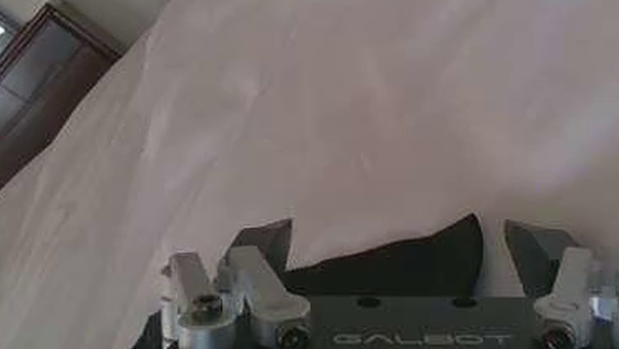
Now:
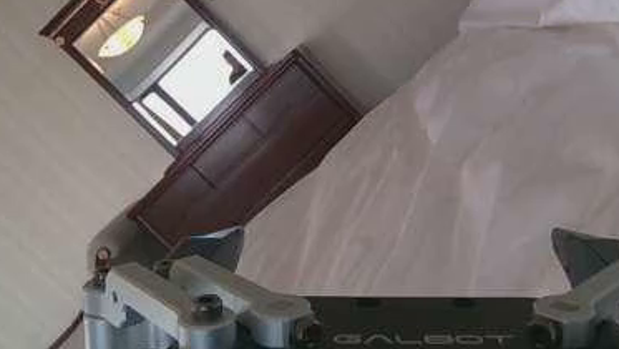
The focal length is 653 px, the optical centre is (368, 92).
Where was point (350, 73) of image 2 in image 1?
[120, 23]
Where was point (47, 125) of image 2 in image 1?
out of view
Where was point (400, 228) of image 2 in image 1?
[94, 188]
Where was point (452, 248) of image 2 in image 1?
[126, 203]
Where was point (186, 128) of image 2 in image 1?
out of view
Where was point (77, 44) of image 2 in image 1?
out of view
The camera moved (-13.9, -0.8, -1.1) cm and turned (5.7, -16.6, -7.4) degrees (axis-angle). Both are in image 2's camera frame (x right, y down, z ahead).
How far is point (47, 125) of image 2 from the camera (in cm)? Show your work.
Match in image 1: out of view, so can't triangulate
Depth by eye ≈ 358.4 cm
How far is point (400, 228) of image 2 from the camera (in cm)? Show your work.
Match in image 1: (94, 188)
Lens distortion: small
With the camera's turn undone = (94, 188) rotated by (-5.7, 16.6, 7.4) degrees = (281, 223)
Shift in x = 281 − 400 = -119 px
Pixels from centre = 281 − 368 = -87 px
Depth = (focal length × move right − pixels from centre × move ahead) ÷ shift = (653 × (-13.9) − (-87) × (-1.1)) ÷ (-119) = (-9076.7 − 95.7) ÷ (-119) = -9172.4 ÷ (-119) = 77.1 cm
